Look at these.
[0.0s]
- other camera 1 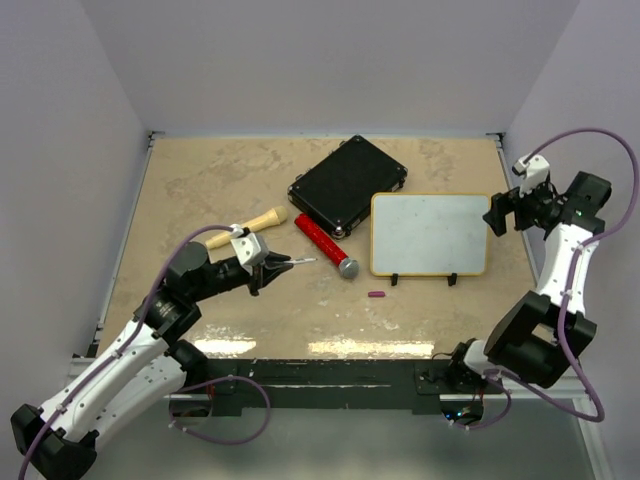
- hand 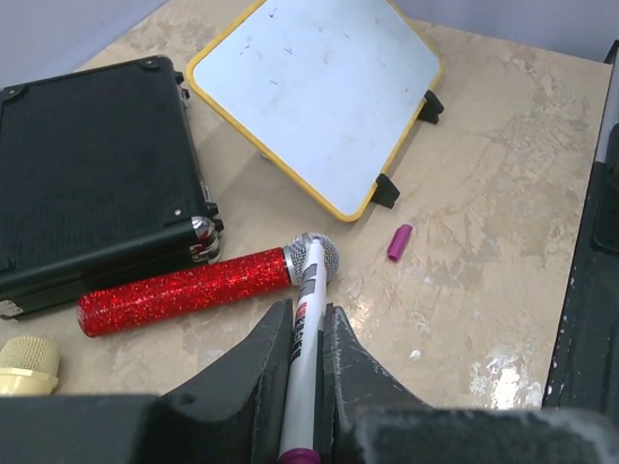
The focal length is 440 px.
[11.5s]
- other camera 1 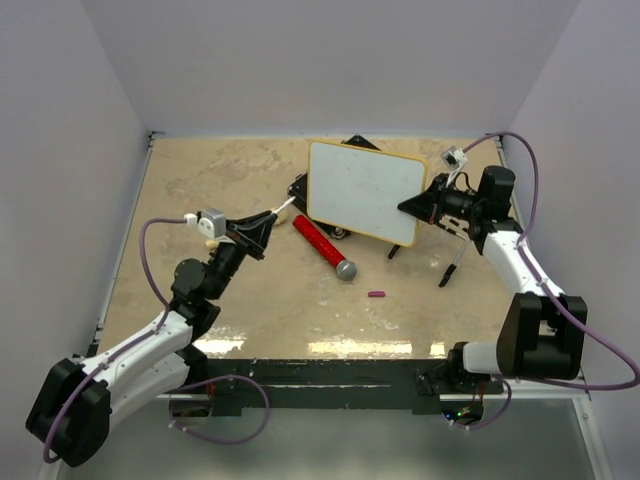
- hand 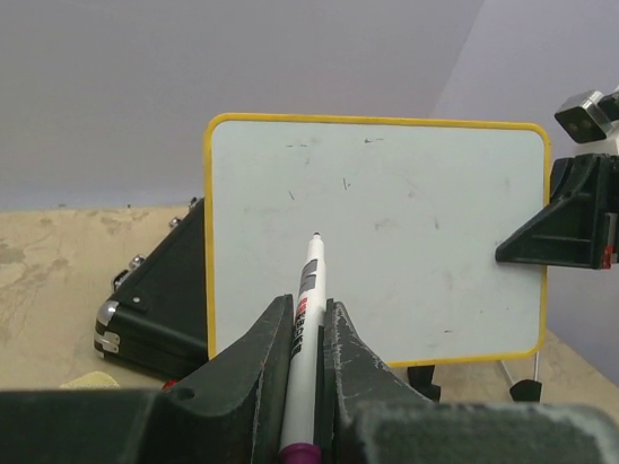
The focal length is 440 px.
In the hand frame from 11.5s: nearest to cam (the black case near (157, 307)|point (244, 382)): point (244, 382)
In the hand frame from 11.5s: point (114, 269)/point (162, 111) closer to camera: point (114, 269)
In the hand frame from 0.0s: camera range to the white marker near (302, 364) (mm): 114
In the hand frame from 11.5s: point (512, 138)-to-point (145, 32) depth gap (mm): 167
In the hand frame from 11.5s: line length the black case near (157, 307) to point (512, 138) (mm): 348
